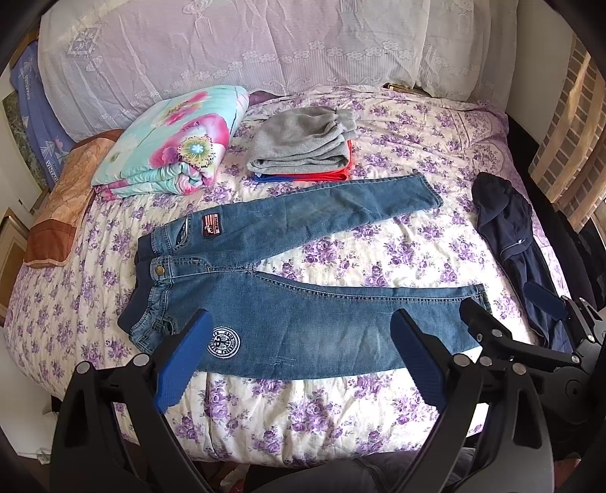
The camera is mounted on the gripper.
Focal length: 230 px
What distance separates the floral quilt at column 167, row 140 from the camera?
Approx. 19.1 inches
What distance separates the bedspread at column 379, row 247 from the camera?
Approx. 17.2 inches
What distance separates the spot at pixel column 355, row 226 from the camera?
Approx. 17.9 inches
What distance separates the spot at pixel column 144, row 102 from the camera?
Approx. 24.8 inches
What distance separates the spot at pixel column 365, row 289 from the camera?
Approx. 15.2 inches
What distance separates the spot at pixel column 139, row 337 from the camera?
Approx. 12.2 inches
